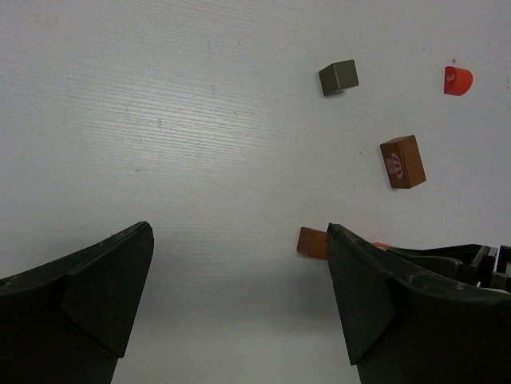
Measured point to point, the dark grey block @ (x=337, y=78) and the red emblem @ (x=397, y=165) are thirteen centimetres apart.
For the dark grey block @ (x=337, y=78), the width is four centimetres.
In this image, the depth of the dark grey block @ (x=337, y=78) is roughly thirty-four centimetres.
